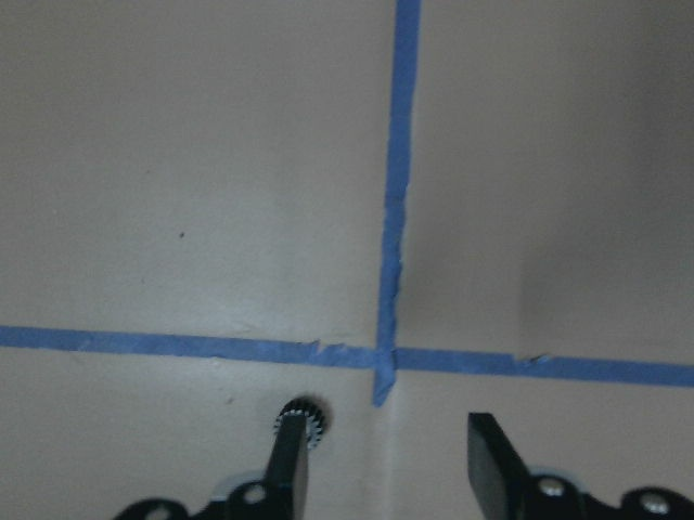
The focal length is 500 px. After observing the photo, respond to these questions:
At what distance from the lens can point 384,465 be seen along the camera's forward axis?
0.228 metres

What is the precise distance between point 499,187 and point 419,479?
0.134 metres

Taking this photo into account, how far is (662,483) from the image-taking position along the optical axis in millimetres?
218

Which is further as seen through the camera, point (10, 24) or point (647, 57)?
point (10, 24)

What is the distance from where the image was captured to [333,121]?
8.31 inches

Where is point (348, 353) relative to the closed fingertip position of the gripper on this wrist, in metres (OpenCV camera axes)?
(-0.012, -0.016, 0.063)

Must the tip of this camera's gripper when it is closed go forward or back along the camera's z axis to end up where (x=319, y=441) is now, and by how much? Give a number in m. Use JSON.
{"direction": "forward", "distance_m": 0.069}

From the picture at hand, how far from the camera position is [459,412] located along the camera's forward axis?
0.222 meters

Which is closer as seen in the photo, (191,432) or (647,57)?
(647,57)

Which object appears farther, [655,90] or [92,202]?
[92,202]

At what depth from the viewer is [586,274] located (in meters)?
0.209

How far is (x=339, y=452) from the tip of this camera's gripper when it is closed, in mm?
77

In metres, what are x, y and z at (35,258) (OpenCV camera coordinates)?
(-0.145, -0.001, 0.232)

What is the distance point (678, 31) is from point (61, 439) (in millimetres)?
323

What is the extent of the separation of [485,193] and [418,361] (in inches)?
3.05

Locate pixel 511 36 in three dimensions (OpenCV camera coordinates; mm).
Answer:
(64, -89, 200)

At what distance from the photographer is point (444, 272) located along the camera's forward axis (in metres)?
0.215

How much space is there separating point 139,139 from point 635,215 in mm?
212

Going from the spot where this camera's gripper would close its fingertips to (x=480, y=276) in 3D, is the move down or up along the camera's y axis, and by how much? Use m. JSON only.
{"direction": "up", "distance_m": 0.051}

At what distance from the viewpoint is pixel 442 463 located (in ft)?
0.741

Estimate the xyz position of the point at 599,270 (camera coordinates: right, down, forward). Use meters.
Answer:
(0.103, 0.004, 0.209)

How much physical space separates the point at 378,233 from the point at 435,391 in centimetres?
7.4

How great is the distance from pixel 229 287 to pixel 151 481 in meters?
0.104

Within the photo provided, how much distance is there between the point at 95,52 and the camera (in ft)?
0.713

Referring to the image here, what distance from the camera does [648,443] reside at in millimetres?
216
